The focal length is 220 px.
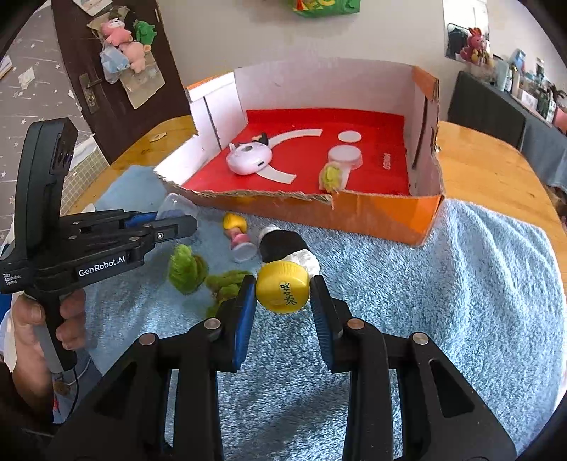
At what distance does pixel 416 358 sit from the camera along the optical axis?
5.4cm

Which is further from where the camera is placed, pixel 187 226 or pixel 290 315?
pixel 187 226

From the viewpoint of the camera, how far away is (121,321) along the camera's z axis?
15.0 cm

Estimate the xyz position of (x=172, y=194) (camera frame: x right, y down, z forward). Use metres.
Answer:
(-0.095, -0.027, 0.172)

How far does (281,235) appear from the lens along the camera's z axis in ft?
0.513

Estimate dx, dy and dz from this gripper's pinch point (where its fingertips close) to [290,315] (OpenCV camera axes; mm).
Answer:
(4, 23, 9)

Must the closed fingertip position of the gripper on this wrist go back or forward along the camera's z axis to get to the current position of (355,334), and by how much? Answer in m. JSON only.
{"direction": "back", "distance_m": 0.059}

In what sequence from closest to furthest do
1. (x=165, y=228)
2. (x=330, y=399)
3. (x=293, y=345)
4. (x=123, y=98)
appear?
1. (x=330, y=399)
2. (x=293, y=345)
3. (x=165, y=228)
4. (x=123, y=98)

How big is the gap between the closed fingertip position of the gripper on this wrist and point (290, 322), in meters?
0.028

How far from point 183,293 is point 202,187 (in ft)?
0.439

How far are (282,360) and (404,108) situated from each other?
1.046ft

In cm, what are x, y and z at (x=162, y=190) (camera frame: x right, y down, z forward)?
(-16.8, -5.1, 27.2)

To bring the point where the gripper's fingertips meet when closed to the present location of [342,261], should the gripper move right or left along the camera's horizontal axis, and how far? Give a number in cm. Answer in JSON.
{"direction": "right", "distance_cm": 4.4}

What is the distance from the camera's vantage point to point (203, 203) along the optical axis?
0.216 m

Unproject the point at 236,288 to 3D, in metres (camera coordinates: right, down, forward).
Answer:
(-0.028, 0.039, 0.132)

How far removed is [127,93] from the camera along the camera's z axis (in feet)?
2.929

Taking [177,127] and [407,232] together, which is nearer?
[407,232]

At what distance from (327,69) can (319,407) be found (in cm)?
36.0

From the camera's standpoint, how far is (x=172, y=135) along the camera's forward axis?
44.4 cm

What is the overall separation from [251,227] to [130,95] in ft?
4.624

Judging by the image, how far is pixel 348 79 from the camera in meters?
0.243

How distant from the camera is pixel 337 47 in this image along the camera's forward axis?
857 millimetres

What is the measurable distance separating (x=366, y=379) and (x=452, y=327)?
10.5cm

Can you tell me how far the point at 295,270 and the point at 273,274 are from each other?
0.011 metres

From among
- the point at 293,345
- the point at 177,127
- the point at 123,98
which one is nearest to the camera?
the point at 293,345

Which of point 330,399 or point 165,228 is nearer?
point 330,399

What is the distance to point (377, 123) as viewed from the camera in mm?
271
